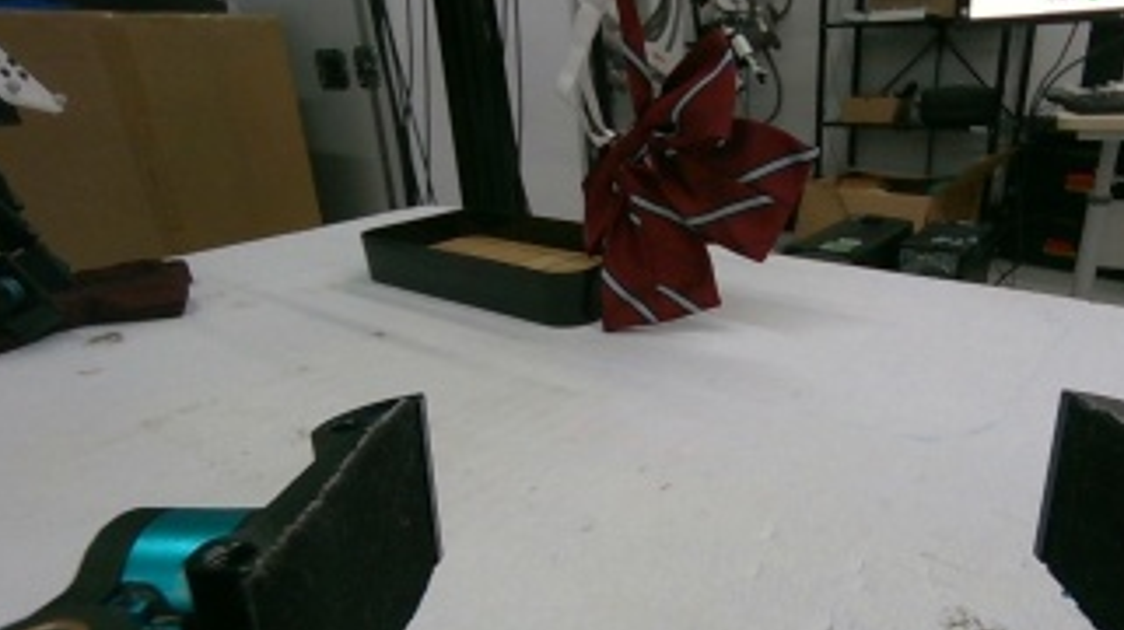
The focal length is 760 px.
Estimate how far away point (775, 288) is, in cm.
45.5
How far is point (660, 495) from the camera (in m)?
0.256
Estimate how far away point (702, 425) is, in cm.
30.1
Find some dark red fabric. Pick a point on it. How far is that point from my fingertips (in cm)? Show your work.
Where the fingertips would meet: at (718, 463), depth ≈ 11.2 cm
Dark red fabric: at (698, 180), depth ≈ 37.6 cm
Forward = object depth - fingertip depth = 37.6 - 11.2 = 26.4 cm
Right of the fingertips ≈ 1.2 cm
Down from the fingertips ≈ -12.1 cm
Total distance = sqrt(forward^2 + right^2 + down^2) = sqrt(26.4^2 + 1.2^2 + (-12.1)^2) = 29.1 cm
